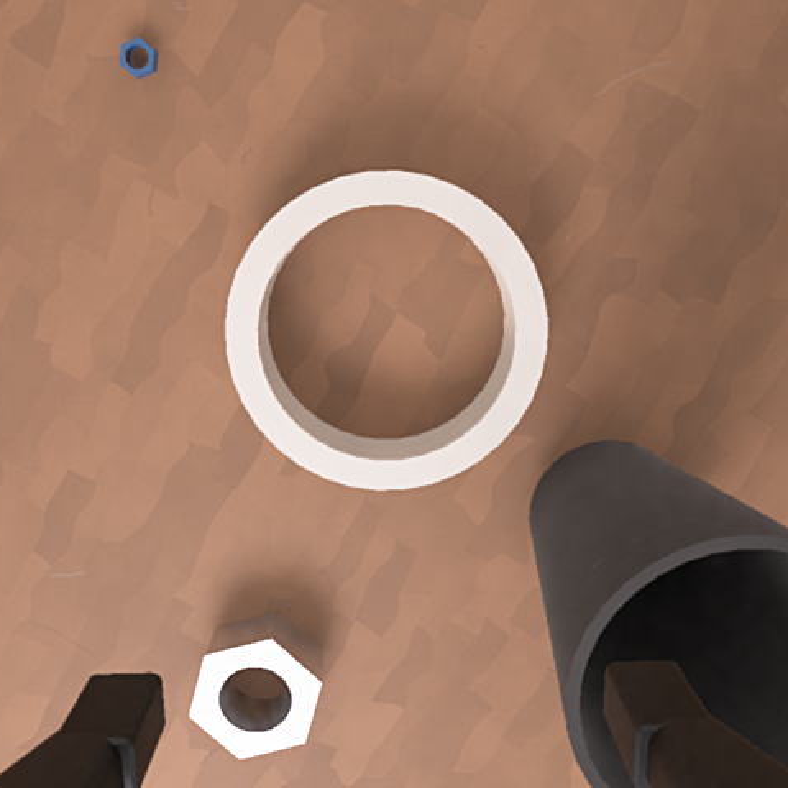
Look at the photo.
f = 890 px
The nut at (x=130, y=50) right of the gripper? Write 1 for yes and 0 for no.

0

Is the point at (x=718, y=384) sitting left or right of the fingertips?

I'm going with right.

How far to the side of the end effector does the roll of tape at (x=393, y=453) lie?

0.4 centimeters right, roughly.

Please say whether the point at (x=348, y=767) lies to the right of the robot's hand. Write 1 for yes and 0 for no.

0

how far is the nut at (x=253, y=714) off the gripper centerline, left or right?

Just about 4.3 centimeters left.

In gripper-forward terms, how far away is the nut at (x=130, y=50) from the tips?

Estimated 17.1 centimeters.

